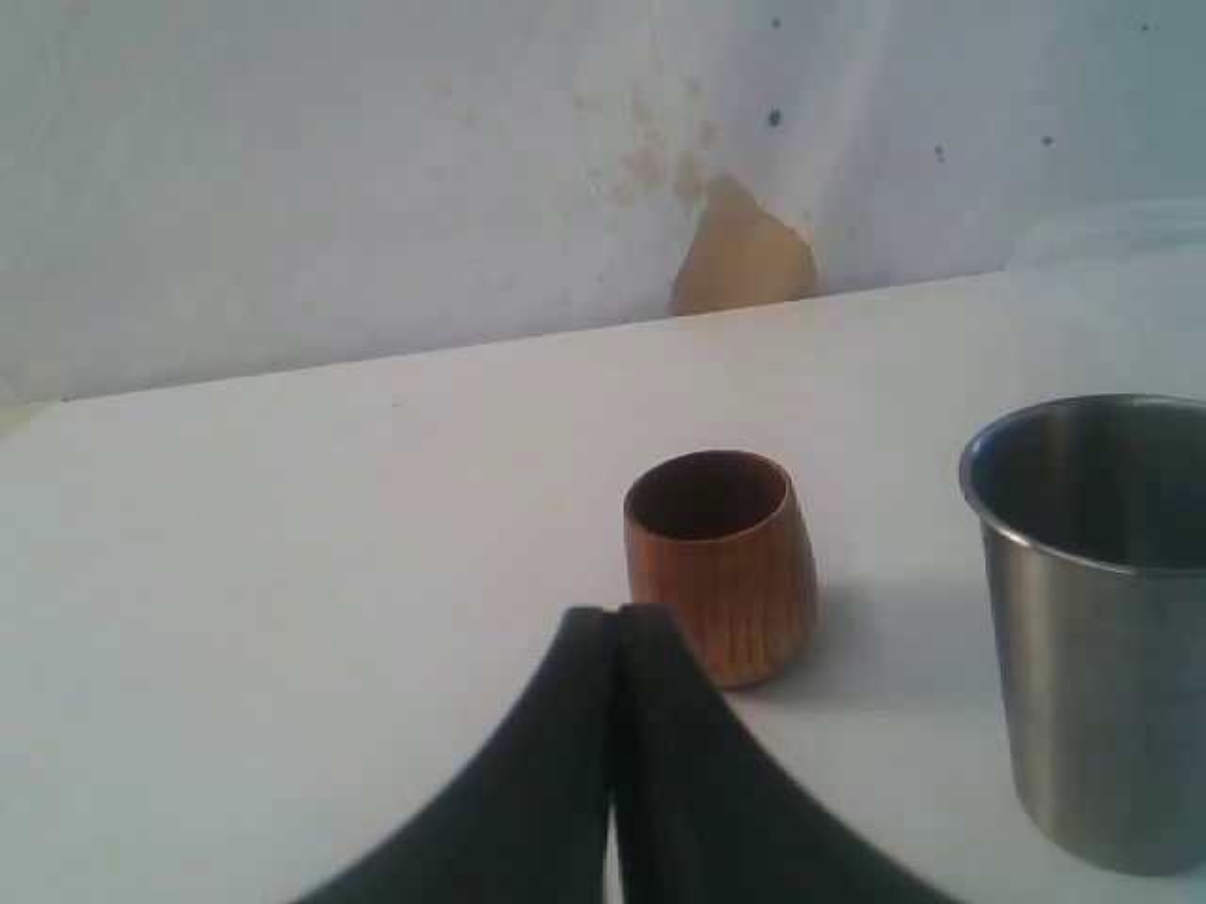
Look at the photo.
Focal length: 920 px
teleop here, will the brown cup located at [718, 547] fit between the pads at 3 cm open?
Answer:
No
